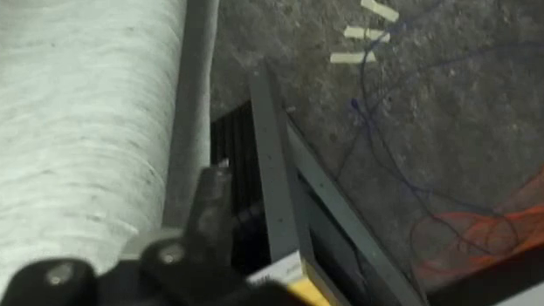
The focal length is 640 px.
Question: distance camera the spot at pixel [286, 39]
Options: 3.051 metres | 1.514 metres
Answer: 1.514 metres

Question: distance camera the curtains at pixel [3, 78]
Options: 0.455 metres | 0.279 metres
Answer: 0.455 metres

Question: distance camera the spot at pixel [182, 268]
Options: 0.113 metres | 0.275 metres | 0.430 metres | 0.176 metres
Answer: 0.113 metres

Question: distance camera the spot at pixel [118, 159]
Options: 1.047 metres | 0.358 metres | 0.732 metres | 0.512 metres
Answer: 0.358 metres

